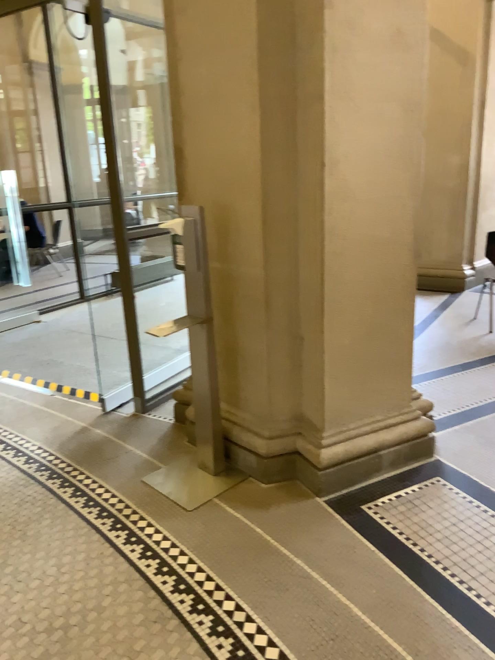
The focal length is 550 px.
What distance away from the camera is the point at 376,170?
2375mm

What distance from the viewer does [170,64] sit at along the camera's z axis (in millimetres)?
2676

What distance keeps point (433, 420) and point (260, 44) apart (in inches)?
89.2

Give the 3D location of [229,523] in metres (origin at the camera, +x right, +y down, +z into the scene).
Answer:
(-0.08, 0.86, 2.40)

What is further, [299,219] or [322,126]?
[299,219]

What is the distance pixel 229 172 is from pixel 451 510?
5.96ft

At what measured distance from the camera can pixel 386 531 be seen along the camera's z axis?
2311 mm

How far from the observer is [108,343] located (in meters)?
4.83

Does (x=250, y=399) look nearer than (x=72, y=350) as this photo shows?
Yes

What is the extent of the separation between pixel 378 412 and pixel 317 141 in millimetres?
1337

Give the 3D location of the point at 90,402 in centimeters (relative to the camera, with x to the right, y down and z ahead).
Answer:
(-109, 51, 378)

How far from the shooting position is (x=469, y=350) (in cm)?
434

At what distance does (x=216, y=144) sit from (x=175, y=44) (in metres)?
0.54

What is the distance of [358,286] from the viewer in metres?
2.48

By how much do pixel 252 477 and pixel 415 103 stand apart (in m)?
1.89

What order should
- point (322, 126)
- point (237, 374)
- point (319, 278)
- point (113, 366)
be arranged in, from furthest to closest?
point (113, 366), point (237, 374), point (319, 278), point (322, 126)

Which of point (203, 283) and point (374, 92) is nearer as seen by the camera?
point (374, 92)

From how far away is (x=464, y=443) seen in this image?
2996 millimetres

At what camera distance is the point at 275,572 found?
82.8 inches

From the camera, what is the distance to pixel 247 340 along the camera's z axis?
8.72 ft

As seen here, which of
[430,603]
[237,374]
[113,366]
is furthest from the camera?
[113,366]

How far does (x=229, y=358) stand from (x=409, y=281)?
38.5 inches

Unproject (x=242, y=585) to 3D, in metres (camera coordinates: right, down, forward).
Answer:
(-0.02, 0.96, 2.05)
